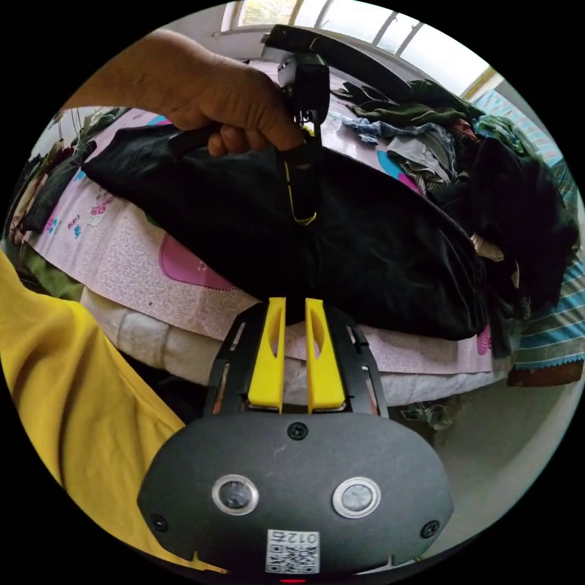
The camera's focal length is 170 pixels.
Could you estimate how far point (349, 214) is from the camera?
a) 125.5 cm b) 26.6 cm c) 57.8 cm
b) 26.6 cm
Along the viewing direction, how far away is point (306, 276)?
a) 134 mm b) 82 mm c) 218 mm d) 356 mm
c) 218 mm
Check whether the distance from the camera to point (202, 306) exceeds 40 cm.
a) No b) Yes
a) No
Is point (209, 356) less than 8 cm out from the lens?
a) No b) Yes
a) No
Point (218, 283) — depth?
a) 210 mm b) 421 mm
a) 210 mm
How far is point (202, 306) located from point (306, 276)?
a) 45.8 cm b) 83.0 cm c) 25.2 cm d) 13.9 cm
d) 13.9 cm
